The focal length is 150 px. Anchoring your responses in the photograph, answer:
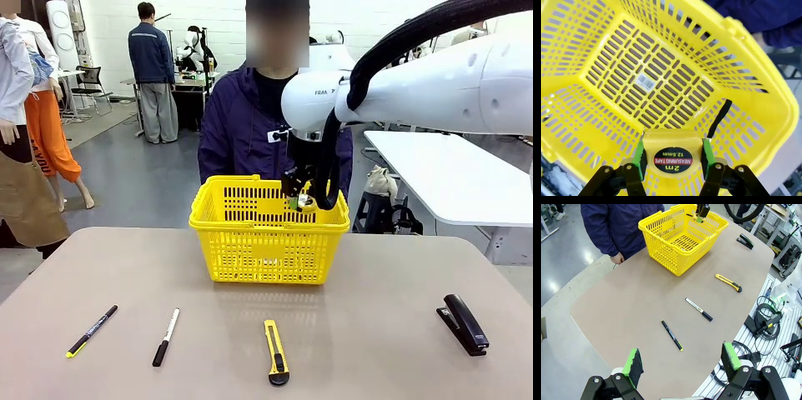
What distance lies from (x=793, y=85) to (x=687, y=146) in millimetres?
1648

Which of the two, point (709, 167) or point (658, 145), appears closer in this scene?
point (709, 167)

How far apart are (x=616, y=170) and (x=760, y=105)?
0.611 ft

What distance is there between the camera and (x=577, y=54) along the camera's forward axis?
243mm

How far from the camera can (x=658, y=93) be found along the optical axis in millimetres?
309

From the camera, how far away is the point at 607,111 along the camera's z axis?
299 millimetres

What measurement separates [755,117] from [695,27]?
5.66 inches

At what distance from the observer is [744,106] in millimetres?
214

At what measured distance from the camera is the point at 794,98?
12.1cm

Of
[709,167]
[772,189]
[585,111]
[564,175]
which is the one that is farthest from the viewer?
[564,175]

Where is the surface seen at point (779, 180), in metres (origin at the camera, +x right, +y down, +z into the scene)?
(0.416, 0.304, 0.394)

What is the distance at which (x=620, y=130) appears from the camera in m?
0.283

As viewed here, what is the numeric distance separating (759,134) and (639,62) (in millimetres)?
255

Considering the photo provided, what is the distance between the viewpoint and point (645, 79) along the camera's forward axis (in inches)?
11.91

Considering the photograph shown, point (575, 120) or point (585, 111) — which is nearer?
point (575, 120)

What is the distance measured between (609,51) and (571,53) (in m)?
0.089

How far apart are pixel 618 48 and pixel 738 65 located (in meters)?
0.249

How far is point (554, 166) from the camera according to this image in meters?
0.562

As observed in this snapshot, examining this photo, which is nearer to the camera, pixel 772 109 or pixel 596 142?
pixel 772 109

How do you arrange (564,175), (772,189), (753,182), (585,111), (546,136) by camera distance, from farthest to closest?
(564,175)
(772,189)
(585,111)
(546,136)
(753,182)

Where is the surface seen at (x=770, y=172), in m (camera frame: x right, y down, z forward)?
(0.337, 0.238, 0.378)

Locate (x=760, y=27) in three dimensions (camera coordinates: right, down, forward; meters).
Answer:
(0.242, -0.200, 0.313)

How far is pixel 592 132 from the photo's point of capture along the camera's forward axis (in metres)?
0.229
